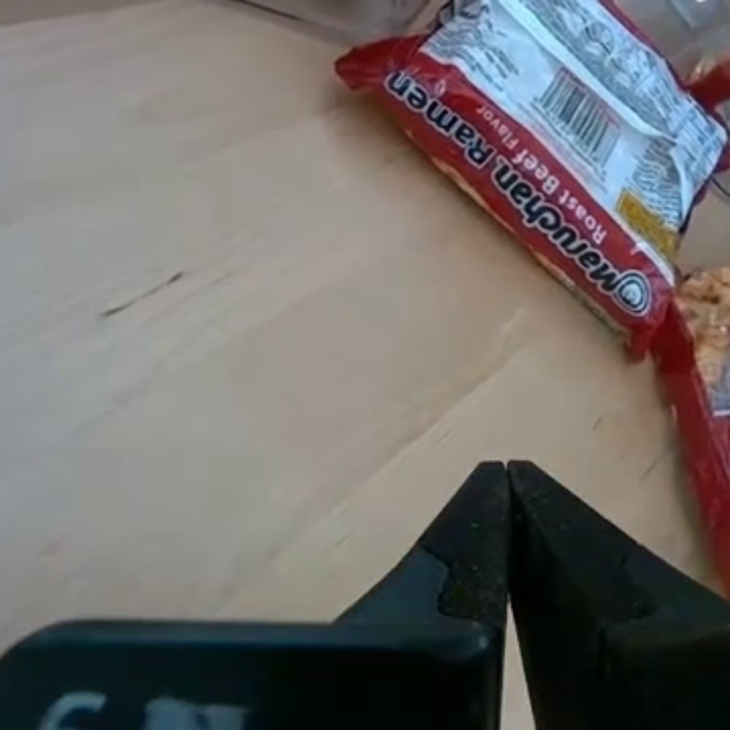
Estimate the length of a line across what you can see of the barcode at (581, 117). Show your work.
True size ≈ 2.9 cm
Opposite edges: (550, 87), (611, 147)
Apparent size = √((611 − 550)² + (147 − 87)²) = 86 px
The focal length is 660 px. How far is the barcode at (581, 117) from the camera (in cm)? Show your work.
Depth = focal length × true size / apparent size = 660 × 2.9 / 86 = 22.3 cm
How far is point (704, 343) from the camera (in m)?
0.23
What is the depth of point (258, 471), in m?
0.15
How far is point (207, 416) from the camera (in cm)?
15.4
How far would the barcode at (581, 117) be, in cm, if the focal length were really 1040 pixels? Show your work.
Depth = focal length × true size / apparent size = 1040 × 2.9 / 86 = 35.1 cm
